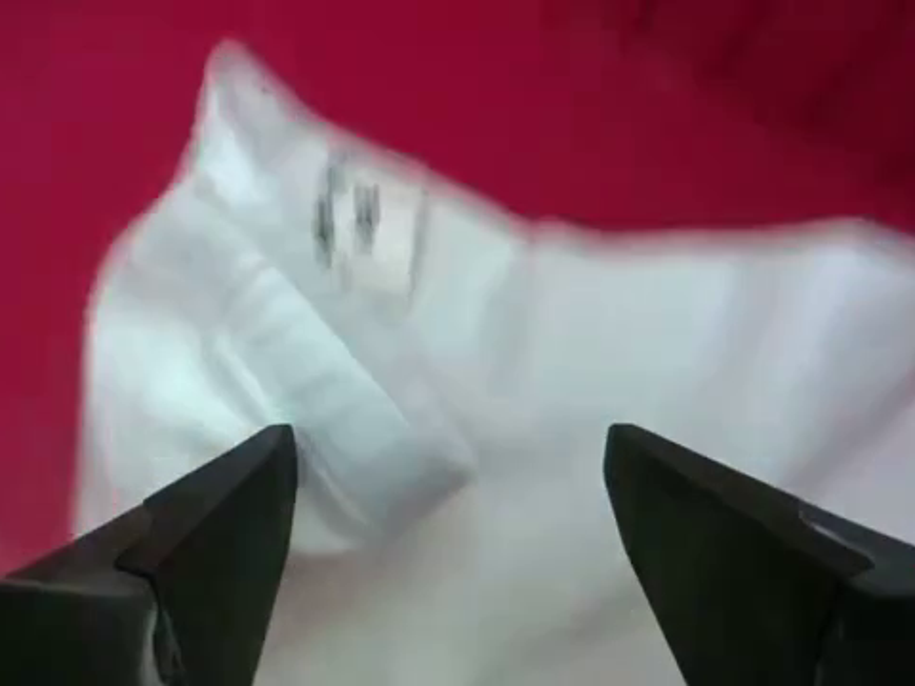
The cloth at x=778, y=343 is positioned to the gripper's right.
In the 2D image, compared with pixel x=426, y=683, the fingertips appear higher.
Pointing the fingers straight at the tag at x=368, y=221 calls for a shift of 1.7cm left and 2.9cm up.
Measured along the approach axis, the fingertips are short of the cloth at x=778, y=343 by 5.9cm.
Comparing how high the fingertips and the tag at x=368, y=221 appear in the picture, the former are lower.
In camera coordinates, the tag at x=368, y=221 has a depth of 17.7cm.
